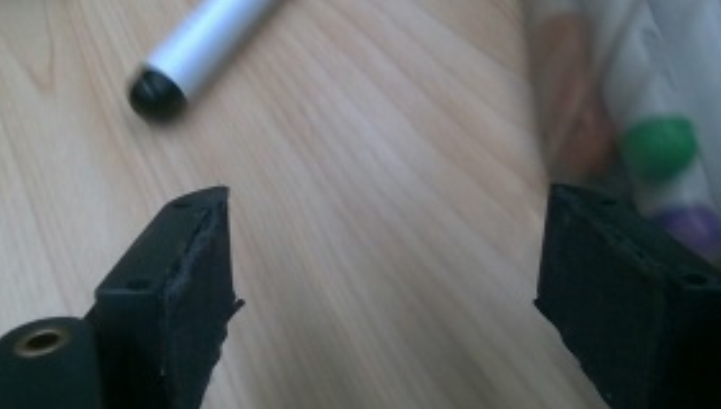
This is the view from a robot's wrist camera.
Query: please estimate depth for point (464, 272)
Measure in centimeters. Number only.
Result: 13.5
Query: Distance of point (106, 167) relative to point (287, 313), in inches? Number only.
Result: 2.5
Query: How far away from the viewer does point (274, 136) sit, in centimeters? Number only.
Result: 15.1
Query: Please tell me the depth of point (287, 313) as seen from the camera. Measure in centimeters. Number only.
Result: 12.7
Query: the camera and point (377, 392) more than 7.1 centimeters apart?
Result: Yes
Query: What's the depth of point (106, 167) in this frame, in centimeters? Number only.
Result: 14.3
